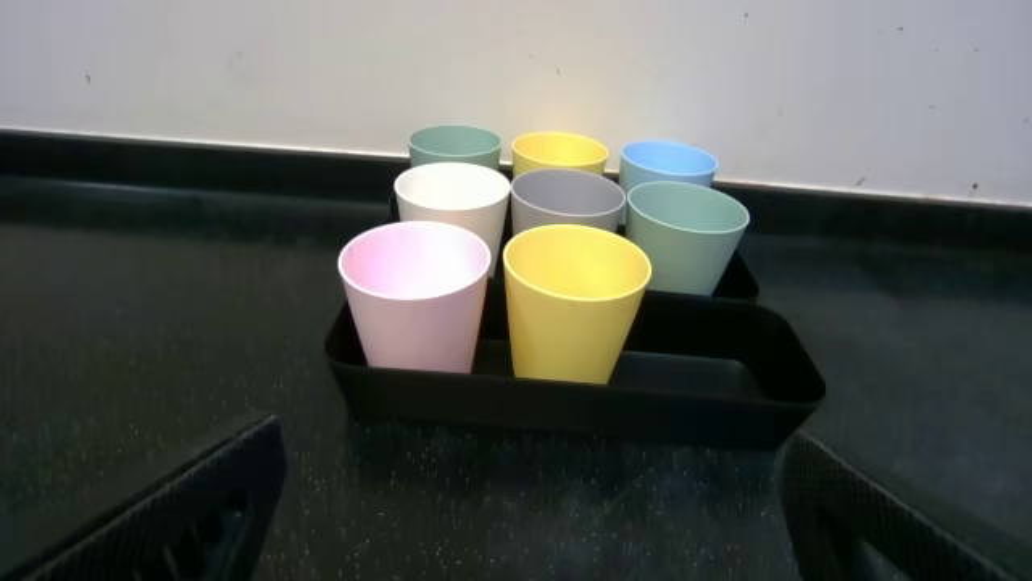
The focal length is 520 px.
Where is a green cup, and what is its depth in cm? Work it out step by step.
Position in the image: (460, 144)
Opposite edges: (410, 144), (500, 148)
Span in the image = √((500 − 410)² + (148 − 144)²) = 90 px
Real span ≈ 7.4 cm
Depth = focal length × real span ÷ span in the image = 520 × 7.4 ÷ 90 = 42.8 cm
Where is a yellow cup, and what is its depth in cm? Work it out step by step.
Position in the image: (578, 268)
Opposite edges: (567, 379), (580, 226)
Span in the image = √((580 − 567)² + (379 − 226)²) = 154 px
Real span ≈ 8.5 cm
Depth = focal length × real span ÷ span in the image = 520 × 8.5 ÷ 154 = 28.7 cm
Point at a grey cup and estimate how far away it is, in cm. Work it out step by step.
Position in the image: (560, 196)
Opposite edges: (511, 202), (624, 198)
Span in the image = √((624 − 511)² + (202 − 198)²) = 113 px
Real span ≈ 7.8 cm
Depth = focal length × real span ÷ span in the image = 520 × 7.8 ÷ 113 = 35.9 cm
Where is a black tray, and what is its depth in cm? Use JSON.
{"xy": [661, 401], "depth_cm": 26.8}
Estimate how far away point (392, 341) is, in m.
0.255
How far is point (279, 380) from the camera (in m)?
0.313
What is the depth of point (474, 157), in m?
0.398
